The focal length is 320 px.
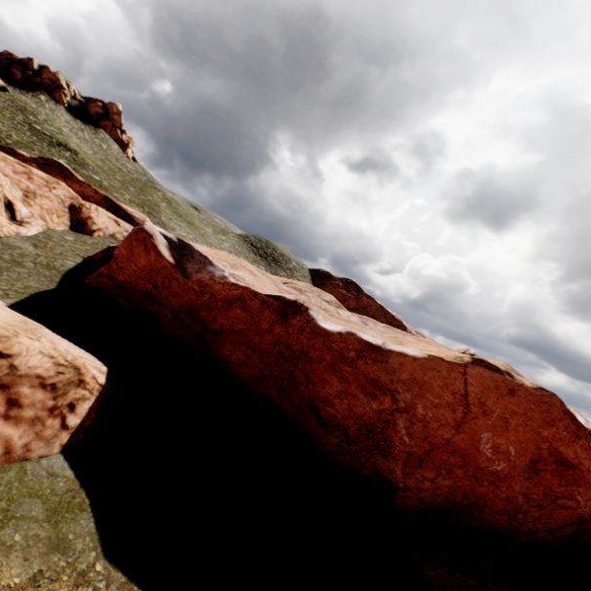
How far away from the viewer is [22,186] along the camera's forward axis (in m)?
24.2

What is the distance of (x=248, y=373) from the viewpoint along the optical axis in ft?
59.6

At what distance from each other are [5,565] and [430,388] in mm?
14681

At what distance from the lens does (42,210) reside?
80.0 feet

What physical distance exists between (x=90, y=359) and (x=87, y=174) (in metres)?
39.7

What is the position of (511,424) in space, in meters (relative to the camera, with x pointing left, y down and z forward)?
(-9.89, 5.95, 14.67)

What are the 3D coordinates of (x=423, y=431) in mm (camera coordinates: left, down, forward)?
(-5789, 6187, 14400)

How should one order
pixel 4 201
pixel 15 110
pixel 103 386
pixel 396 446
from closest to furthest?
pixel 103 386 → pixel 396 446 → pixel 4 201 → pixel 15 110

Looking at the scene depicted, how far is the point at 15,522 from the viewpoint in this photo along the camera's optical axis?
8000 mm

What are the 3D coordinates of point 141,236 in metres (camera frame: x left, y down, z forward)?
(9.01, -3.44, 18.24)

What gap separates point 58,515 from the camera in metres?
8.62

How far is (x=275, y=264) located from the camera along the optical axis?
5823cm

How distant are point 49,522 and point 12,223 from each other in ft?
68.5

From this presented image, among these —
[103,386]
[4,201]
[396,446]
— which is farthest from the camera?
[4,201]

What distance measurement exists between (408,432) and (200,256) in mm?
14364

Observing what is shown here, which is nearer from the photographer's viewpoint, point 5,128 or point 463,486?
point 463,486

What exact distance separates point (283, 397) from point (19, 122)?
5284 cm

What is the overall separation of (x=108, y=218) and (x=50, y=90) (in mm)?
45520

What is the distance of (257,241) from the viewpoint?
65.1m

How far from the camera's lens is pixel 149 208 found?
44747mm

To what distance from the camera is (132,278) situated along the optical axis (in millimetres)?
19243

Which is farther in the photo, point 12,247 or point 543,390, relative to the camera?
point 12,247

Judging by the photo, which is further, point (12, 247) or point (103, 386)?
point (12, 247)
